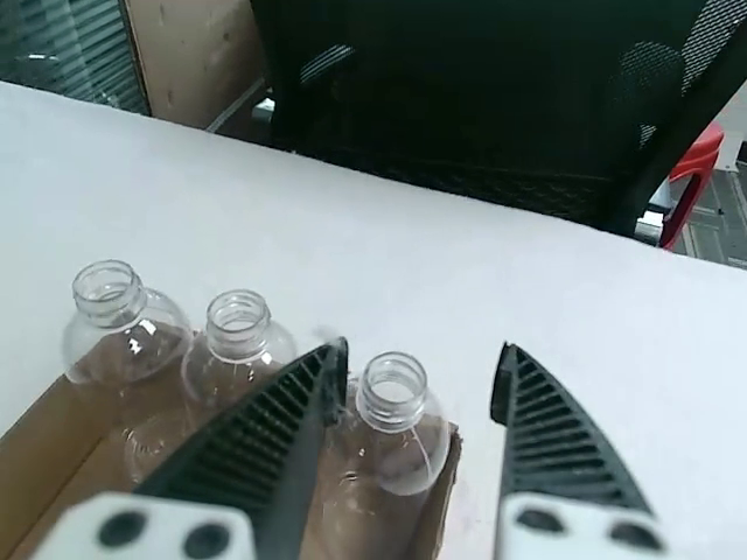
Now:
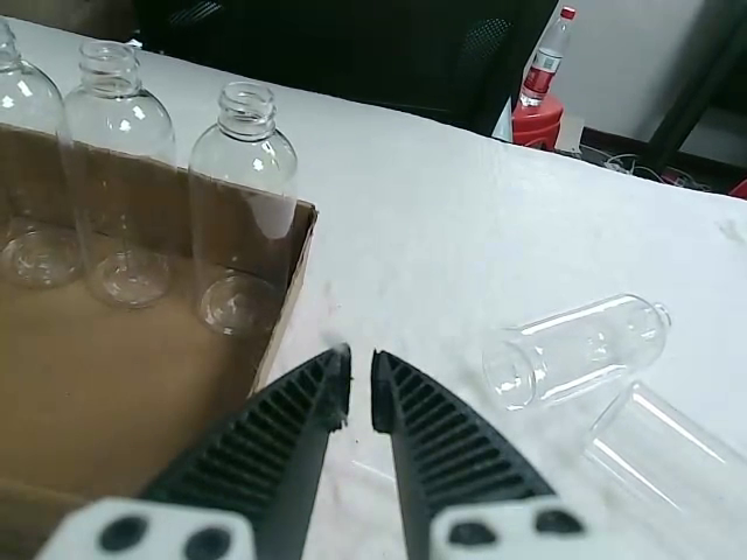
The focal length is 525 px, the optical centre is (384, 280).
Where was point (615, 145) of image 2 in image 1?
out of view
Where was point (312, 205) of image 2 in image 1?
[454, 428]
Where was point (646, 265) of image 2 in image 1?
out of view
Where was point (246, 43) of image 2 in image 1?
[378, 124]
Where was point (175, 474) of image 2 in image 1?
on the gripper
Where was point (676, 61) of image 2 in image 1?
out of view
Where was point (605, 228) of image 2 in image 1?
out of view
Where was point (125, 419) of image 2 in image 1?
out of view
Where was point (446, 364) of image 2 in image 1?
out of view
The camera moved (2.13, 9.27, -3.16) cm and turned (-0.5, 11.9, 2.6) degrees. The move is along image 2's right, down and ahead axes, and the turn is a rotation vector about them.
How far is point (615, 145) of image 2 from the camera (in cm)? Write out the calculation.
Same point in image 1: out of view, so can't triangulate
Depth ≈ 229.3 cm
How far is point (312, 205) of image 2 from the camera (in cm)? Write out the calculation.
Same point in image 1: (454, 428)
Lens distortion: small
Corrected for the turn = (454, 428) rotated by (0.5, -11.9, -2.6) degrees = (351, 421)
Disparity in y = 421 - 205 = 216 px
Pixels from centre = 421 - 280 = 141 px
Depth = (focal length * move down - pixels from centre * move ahead) / disparity = (525 * 9.27 - 141 * (-3.16)) / 216 = (4866.75 - (-445.56)) / 216 = 5312.31 / 216 = 24.6 cm
